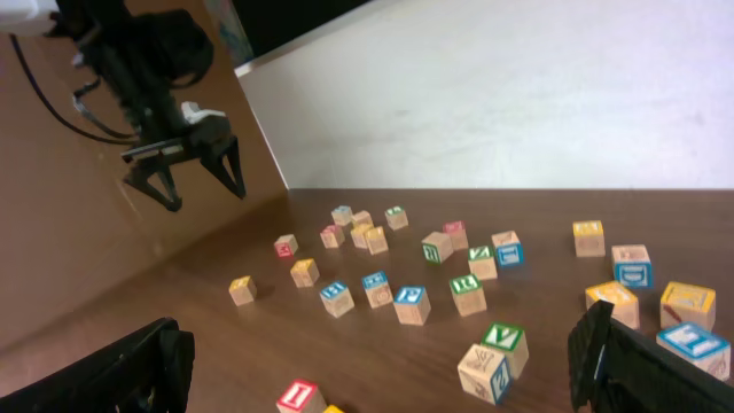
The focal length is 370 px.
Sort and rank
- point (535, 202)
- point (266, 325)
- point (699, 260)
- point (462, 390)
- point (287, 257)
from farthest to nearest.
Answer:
point (287, 257) > point (535, 202) > point (266, 325) > point (699, 260) > point (462, 390)

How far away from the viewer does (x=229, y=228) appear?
3.237 feet

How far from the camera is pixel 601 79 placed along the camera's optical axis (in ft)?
1.686

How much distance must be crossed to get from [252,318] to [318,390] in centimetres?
23.5

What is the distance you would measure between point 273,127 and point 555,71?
777 mm

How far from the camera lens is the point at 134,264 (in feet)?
2.908

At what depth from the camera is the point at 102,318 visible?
70.8 centimetres

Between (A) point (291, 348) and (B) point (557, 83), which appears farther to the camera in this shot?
(B) point (557, 83)

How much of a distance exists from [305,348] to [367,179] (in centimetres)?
54.5

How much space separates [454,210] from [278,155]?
26.04 inches

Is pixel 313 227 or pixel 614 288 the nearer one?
pixel 614 288

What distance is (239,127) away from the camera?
109.2cm

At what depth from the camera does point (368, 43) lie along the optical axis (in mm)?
742

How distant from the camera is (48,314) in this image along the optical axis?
0.773m

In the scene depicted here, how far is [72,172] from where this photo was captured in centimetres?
81.0

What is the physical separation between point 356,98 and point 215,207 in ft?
1.659

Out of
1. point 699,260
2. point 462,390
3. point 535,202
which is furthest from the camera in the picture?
point 535,202

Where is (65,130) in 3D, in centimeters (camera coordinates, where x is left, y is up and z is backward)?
(64.8, 16.4, -80.2)

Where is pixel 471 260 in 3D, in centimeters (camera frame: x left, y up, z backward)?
(-13.3, -6.8, -45.6)

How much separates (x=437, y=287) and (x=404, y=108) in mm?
412

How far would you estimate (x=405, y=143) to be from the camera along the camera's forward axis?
0.798m

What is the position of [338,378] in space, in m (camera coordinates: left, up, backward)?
(0.026, -0.181, -0.389)

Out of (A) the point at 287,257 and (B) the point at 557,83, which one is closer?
(B) the point at 557,83
